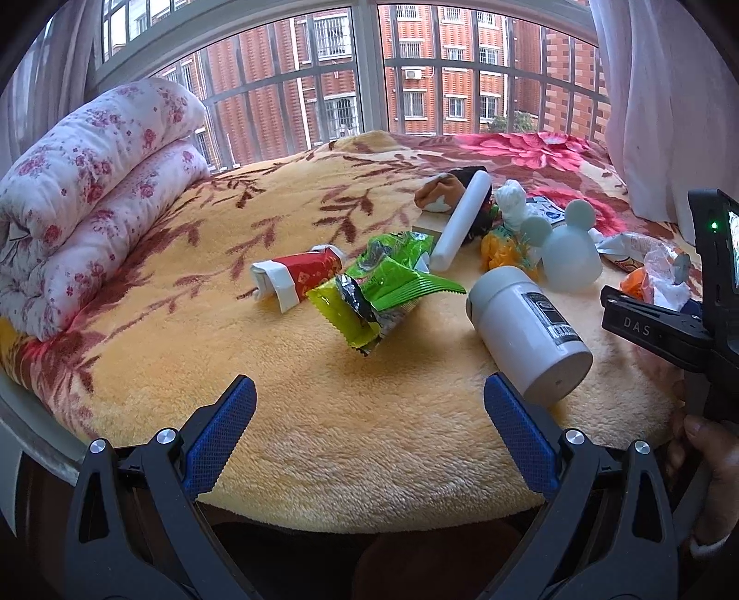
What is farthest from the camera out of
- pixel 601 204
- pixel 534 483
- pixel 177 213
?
pixel 177 213

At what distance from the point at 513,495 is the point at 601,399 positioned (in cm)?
8.0

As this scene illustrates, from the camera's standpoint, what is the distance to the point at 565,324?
116 mm

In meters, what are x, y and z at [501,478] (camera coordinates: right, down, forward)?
(0.067, 0.092, 0.114)

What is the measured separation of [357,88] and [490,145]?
33.9 centimetres

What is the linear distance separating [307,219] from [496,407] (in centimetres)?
31.5

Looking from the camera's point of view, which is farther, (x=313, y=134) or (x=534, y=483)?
(x=313, y=134)

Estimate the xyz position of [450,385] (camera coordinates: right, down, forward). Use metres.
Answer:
(0.044, 0.048, 0.151)

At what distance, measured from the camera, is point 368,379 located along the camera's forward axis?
16.2 cm

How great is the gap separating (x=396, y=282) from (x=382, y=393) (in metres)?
0.06

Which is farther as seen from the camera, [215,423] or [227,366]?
[227,366]

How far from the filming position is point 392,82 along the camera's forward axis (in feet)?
1.95

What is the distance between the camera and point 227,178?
52.5 centimetres

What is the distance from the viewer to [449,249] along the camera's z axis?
0.774 feet

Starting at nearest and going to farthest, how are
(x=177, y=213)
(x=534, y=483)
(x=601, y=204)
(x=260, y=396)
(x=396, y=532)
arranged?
(x=534, y=483)
(x=396, y=532)
(x=260, y=396)
(x=601, y=204)
(x=177, y=213)

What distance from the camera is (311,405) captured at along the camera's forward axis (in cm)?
15.1

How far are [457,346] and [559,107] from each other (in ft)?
2.95

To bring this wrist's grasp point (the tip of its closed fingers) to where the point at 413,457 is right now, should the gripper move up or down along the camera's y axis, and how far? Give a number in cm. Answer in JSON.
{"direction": "down", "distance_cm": 4.5}

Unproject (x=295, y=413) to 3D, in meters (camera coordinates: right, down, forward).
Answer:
(-0.043, 0.064, 0.147)

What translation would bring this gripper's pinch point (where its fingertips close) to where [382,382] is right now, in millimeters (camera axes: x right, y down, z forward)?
(6, 13, 29)

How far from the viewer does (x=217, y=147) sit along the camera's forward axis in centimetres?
69.9

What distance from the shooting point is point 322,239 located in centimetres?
31.0

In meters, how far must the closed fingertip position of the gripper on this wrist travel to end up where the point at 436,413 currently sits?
0.04

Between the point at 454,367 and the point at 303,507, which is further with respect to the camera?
the point at 454,367

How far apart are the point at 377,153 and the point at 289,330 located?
1.554 feet

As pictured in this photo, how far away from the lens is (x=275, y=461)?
0.13 metres

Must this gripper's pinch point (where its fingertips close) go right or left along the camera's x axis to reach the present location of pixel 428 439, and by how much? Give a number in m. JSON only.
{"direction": "right", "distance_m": 0.029}
